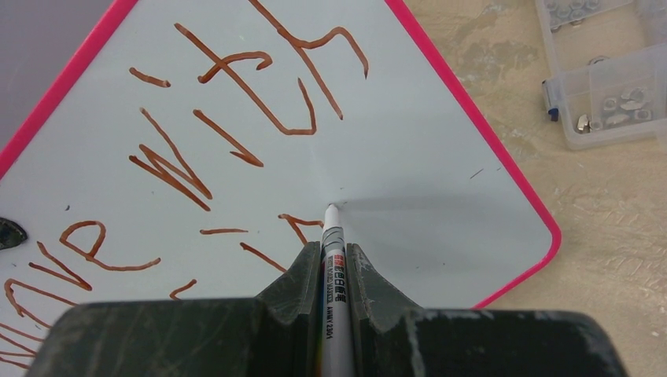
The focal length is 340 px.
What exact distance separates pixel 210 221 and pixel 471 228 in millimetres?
150

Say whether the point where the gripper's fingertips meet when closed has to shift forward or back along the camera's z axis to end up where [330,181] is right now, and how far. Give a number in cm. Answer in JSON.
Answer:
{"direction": "forward", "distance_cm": 2.9}

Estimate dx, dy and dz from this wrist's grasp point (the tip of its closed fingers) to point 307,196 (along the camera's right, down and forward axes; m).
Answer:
(-0.015, -0.024, 0.033)

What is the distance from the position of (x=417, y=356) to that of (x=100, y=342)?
0.030 m

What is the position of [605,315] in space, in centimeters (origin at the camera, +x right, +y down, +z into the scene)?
(18.1, 8.3, 23.0)

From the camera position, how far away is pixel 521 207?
0.200 metres

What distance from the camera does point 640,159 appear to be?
23.5 cm

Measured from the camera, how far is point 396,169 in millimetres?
177

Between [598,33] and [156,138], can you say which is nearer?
[156,138]

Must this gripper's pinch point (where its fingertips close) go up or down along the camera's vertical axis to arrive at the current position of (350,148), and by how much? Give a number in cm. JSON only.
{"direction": "up", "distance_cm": 4.8}

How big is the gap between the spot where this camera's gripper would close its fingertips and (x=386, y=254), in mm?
68

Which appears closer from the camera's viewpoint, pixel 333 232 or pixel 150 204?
pixel 333 232

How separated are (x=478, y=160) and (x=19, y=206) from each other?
23.3cm

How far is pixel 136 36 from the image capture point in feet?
0.449

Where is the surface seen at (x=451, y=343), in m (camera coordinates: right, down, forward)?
(0.011, 0.014, 0.032)

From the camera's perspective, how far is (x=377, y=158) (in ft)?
0.567

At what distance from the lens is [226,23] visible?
136mm

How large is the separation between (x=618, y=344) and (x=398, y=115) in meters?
0.219

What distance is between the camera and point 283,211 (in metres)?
0.185

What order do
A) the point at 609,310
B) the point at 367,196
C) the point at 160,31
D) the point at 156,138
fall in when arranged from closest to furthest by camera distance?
the point at 160,31
the point at 156,138
the point at 367,196
the point at 609,310

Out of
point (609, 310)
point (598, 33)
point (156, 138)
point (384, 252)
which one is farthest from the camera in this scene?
point (598, 33)

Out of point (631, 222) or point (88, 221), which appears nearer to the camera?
point (88, 221)

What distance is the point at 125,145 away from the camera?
159mm

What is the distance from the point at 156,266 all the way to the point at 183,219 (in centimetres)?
3.8

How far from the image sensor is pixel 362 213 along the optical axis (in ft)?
0.622

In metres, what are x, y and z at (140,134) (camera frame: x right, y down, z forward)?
(-0.092, -0.027, 0.157)

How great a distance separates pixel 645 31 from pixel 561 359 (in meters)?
0.321
